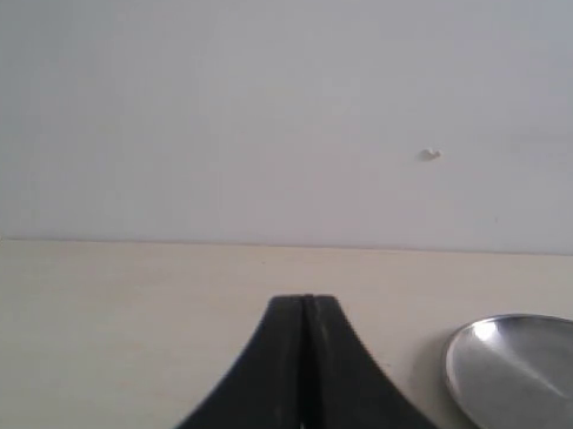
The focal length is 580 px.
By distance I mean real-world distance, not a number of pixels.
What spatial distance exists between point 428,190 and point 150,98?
33.6 centimetres

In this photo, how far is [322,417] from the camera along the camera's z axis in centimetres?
7.7

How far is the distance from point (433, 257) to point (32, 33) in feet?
1.673

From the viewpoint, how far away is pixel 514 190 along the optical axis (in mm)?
672

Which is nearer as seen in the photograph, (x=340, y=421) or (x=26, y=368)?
(x=340, y=421)

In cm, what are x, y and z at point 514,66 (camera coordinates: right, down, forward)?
(24.4, -15.8, 60.9)

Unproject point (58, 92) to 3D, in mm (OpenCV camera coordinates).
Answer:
(-250, -135, 639)

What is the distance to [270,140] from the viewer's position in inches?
25.79

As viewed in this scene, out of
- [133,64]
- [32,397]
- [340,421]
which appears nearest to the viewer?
[340,421]

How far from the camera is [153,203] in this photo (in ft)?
2.281

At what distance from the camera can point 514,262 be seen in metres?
0.681

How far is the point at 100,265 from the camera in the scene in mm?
662

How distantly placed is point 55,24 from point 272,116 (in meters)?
0.245

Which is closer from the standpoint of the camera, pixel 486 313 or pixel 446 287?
pixel 486 313

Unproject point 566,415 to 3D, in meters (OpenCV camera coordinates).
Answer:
(0.209, 0.150, 0.441)

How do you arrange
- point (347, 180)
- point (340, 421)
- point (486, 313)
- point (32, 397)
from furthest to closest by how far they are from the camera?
1. point (347, 180)
2. point (486, 313)
3. point (32, 397)
4. point (340, 421)

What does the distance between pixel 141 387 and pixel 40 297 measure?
0.624ft

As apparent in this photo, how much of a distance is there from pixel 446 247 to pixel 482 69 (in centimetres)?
21.8

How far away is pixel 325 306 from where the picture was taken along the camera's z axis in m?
0.112

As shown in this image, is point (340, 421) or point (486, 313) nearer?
point (340, 421)

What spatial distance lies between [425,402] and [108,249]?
41.6 centimetres

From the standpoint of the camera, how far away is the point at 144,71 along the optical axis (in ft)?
2.050

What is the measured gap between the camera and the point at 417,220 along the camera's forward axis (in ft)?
2.276
